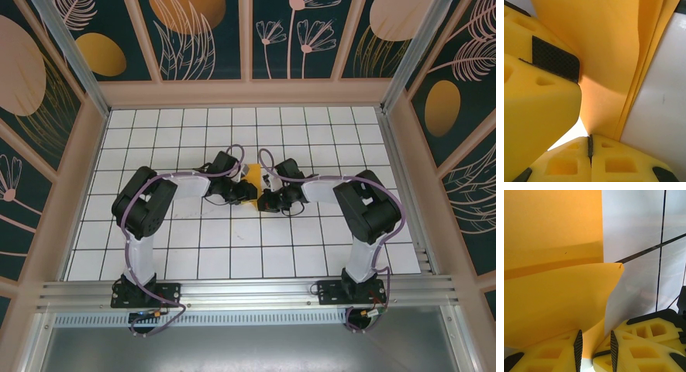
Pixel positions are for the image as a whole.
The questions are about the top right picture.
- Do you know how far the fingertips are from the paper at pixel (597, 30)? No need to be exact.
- That's about 6cm.
